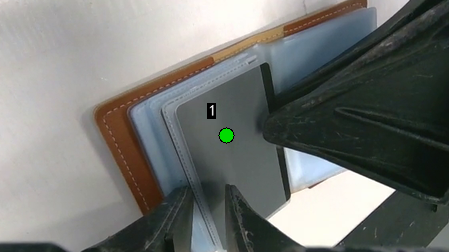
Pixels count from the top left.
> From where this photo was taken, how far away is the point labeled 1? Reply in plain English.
It's about 5.9 in away.
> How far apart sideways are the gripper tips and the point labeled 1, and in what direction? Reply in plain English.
0.3 in right or so.
